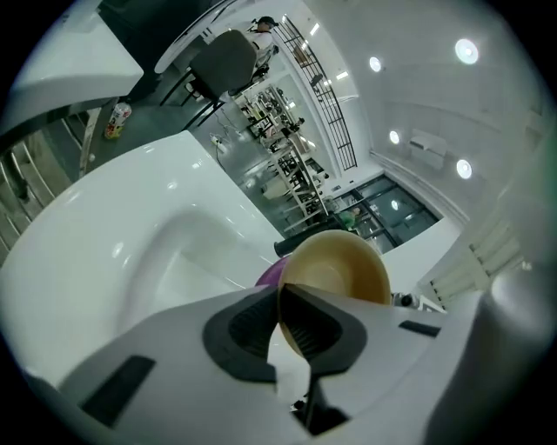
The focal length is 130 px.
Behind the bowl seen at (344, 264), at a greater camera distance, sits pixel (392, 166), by 405 centimeters.
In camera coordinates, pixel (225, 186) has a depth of 26 centimeters.
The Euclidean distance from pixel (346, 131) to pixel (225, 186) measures 628 centimeters.
